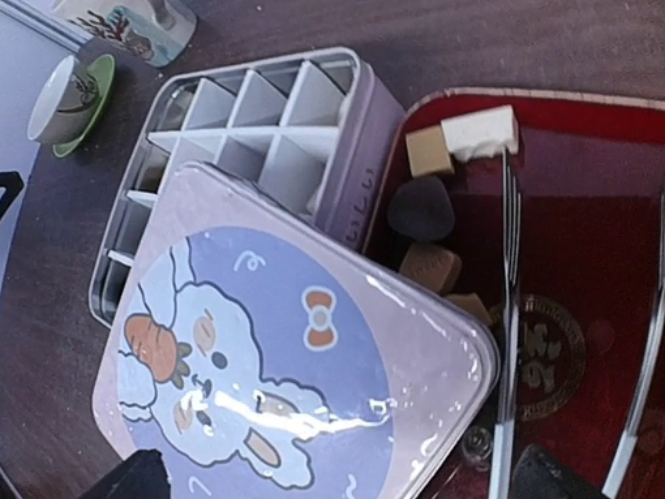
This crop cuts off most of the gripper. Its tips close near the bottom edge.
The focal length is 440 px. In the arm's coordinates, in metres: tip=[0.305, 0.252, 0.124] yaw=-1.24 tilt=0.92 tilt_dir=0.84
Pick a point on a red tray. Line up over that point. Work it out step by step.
Red tray: pixel (592, 160)
Where the gripper would land: (440, 446)
Offset right in the image ≈ 0.074 m
Offset up in the image ≈ 0.117 m
Image right, in the arm's axes = (cos(yaw), sin(yaw)) = (cos(-1.24), sin(-1.24)) = (0.325, -0.946)
Image up, in the arm's axes = (-sin(yaw), cos(yaw)) = (0.946, 0.325)
Move = offset right × image right + offset up × image up = 0.074 × (0.325, -0.946) + 0.117 × (0.946, 0.325) = (0.135, -0.032) m
Goal = tip + move = (0.305, 0.252) + (0.135, -0.032) = (0.440, 0.220) m
Distance to move = √(0.135² + (-0.032)²) = 0.139 m
Already lined up (within 0.02 m)? 0.139 ≥ 0.02, so no
